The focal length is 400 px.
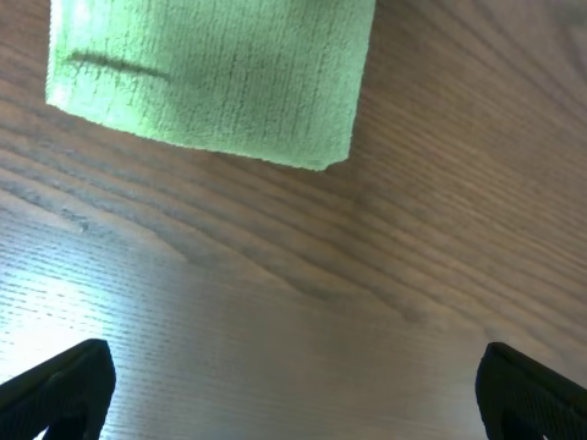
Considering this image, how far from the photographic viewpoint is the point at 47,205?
21.0cm

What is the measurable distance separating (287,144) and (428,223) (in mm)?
132

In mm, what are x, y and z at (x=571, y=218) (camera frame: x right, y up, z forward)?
(229, 2, 326)

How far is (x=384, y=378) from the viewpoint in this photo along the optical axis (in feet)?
0.973

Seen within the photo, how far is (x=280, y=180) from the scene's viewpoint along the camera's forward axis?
9.70 inches

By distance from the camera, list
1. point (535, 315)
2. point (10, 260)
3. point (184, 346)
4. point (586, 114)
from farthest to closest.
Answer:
point (535, 315), point (586, 114), point (184, 346), point (10, 260)

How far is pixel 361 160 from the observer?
261 mm

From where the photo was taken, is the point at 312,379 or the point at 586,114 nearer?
the point at 312,379

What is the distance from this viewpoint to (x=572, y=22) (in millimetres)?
293

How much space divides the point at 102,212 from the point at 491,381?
20.3 centimetres

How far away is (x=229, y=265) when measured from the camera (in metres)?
0.246

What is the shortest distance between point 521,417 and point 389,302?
21.0 centimetres

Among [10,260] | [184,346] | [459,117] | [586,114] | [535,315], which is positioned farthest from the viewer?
[535,315]

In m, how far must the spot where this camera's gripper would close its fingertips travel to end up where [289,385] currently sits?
0.195

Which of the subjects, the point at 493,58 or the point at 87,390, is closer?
the point at 87,390

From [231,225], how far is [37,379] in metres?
0.173

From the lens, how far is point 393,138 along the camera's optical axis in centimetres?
26.5

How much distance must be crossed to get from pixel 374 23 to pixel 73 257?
0.227 m

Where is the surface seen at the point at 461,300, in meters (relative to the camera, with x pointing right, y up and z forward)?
(0.130, -0.062, 0.306)

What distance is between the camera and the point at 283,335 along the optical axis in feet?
0.870

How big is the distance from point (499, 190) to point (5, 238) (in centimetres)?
32.2

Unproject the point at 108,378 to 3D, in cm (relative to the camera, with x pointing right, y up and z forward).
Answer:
(-4.5, -3.8, 9.5)

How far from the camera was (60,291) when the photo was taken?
0.718 ft

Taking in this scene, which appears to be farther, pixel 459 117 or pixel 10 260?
pixel 459 117

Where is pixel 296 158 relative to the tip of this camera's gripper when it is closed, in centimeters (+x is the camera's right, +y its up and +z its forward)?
(0.3, 6.7, 12.0)

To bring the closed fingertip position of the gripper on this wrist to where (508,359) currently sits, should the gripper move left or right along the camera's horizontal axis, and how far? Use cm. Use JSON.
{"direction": "right", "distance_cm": 4.7}

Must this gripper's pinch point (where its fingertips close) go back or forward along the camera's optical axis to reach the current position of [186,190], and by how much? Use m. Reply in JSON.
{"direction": "forward", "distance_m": 0.135}
